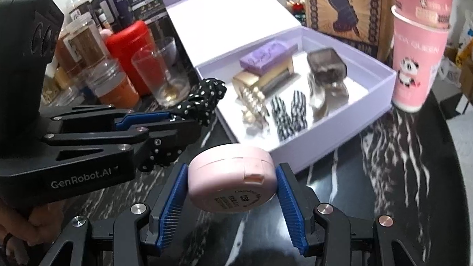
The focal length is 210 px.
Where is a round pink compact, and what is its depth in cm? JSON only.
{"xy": [233, 179], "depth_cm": 9.4}
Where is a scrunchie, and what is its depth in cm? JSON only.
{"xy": [201, 95], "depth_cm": 17.0}
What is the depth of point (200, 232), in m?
0.201
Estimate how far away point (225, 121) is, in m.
0.249
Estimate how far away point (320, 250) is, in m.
0.062
